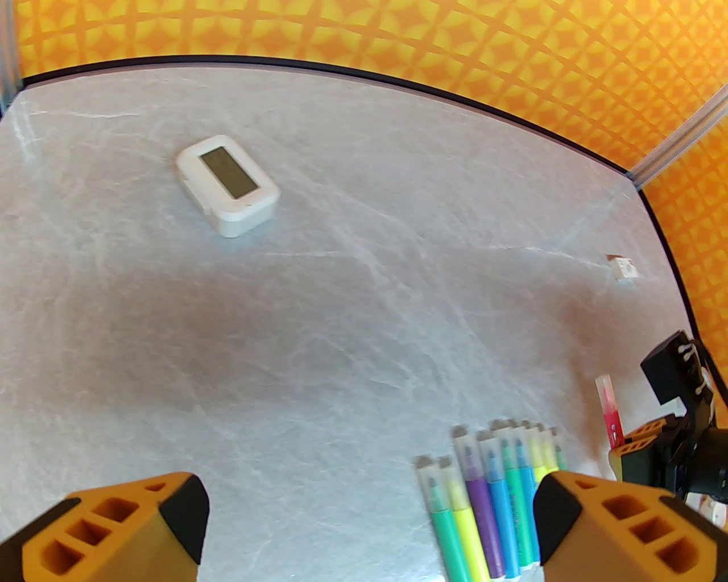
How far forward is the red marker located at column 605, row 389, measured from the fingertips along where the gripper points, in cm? 15.1 cm
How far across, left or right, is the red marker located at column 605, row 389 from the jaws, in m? 0.233 m right
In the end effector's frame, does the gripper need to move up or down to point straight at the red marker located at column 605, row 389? down
